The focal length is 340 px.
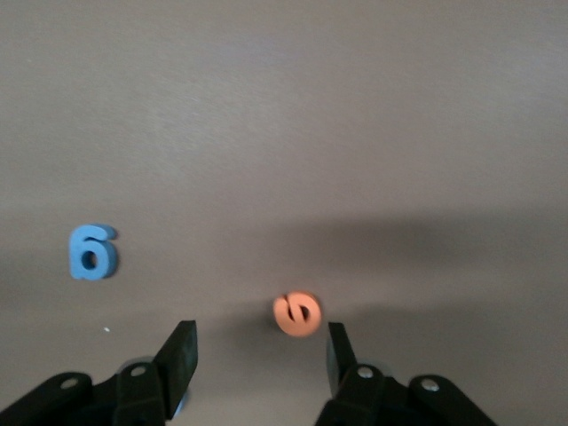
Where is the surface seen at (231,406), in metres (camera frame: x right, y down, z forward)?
(-0.034, 0.119, 0.212)

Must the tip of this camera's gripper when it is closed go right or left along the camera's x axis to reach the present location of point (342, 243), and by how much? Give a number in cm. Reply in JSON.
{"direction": "right", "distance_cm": 4.3}

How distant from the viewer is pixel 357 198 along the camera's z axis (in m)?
0.195

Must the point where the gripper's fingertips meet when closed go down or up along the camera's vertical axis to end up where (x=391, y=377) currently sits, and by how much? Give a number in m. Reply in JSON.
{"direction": "down", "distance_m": 0.038}

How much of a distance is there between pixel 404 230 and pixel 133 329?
17.4 centimetres

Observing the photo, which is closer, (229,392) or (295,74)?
(295,74)

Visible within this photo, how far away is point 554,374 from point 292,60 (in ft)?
0.767

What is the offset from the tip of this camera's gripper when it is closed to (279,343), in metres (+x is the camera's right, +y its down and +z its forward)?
(0.007, 0.018, 0.042)

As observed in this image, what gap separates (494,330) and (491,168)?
0.094m

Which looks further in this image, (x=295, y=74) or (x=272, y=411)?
(x=272, y=411)

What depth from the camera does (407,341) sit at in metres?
0.201

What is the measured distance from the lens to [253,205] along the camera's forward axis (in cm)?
19.9

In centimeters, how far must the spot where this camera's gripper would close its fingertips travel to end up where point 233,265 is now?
5.3

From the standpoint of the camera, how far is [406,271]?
7.75 inches

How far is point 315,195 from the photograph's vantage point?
19.6 centimetres

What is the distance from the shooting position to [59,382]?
0.341 feet

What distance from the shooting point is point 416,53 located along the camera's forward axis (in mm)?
185

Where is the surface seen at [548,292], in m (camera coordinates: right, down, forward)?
(0.149, 0.044, 0.193)

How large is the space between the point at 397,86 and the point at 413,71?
12 mm

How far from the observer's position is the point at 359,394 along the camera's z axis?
102 mm

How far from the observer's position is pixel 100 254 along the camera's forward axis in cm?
19.6

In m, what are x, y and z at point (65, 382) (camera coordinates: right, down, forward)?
(-0.068, 0.052, 0.104)

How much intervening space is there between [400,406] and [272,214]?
0.392 feet

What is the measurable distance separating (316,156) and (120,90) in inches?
4.72
